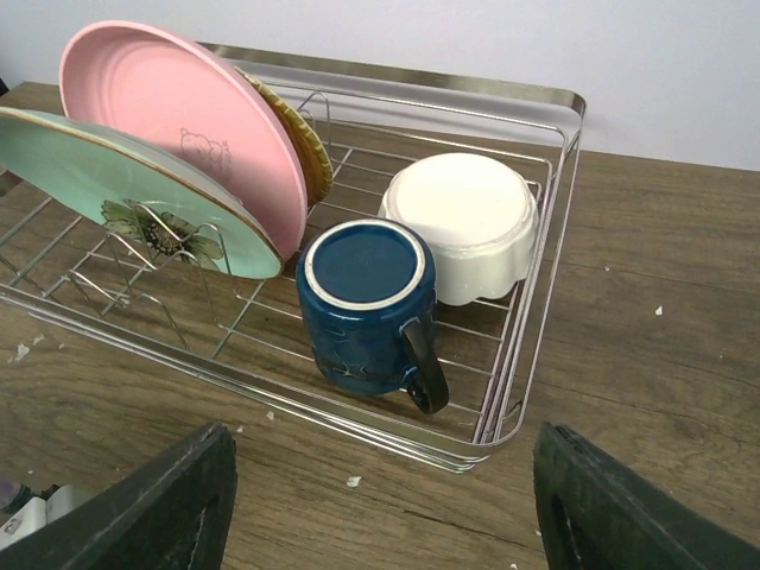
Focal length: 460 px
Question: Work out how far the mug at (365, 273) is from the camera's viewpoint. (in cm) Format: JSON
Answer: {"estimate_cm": 27}

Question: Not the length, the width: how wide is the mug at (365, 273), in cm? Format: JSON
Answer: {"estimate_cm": 8}

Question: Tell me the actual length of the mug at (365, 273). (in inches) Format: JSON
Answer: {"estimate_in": 4}

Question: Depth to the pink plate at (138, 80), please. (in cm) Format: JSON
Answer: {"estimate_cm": 32}

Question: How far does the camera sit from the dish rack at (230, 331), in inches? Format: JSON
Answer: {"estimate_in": 15}

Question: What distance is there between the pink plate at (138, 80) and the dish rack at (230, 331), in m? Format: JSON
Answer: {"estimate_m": 0.20}

